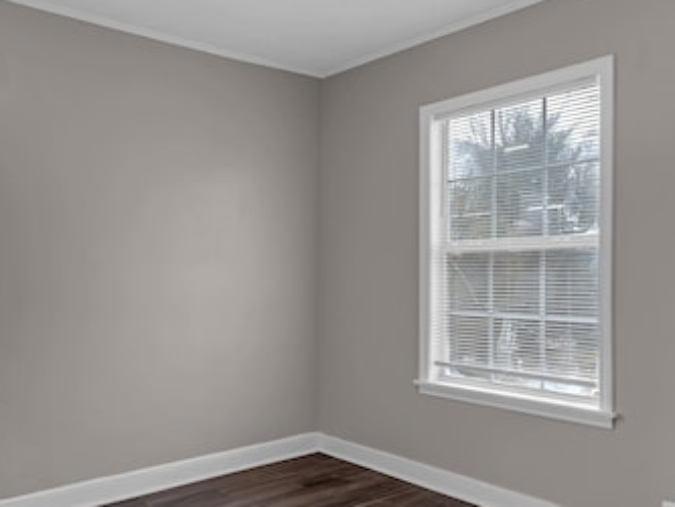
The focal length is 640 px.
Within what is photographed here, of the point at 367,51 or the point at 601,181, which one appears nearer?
the point at 601,181

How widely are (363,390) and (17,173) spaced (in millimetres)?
2504

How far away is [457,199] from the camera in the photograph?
3857 millimetres

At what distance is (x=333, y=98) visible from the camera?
450 centimetres

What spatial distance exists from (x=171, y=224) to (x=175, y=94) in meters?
0.77

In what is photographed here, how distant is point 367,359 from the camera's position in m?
4.23

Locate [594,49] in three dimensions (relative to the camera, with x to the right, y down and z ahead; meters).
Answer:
(1.18, -0.95, 3.23)

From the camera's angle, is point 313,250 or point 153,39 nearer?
point 153,39

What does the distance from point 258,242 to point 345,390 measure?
3.83 ft

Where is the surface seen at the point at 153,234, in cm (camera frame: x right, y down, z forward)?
(-108, -11, 361)

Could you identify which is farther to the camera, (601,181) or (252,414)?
(252,414)

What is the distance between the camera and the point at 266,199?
4242 millimetres

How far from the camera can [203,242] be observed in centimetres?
387

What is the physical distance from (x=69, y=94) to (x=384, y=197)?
1.97 meters

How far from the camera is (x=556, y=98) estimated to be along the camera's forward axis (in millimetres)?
3427

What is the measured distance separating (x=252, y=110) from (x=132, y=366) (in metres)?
1.80

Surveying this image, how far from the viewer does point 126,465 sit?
346 centimetres

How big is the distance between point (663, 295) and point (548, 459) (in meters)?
0.98

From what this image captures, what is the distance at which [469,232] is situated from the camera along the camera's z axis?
12.4ft

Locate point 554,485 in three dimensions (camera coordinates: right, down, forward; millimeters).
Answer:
(1051, 1153, 3317)

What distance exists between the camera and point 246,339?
410cm
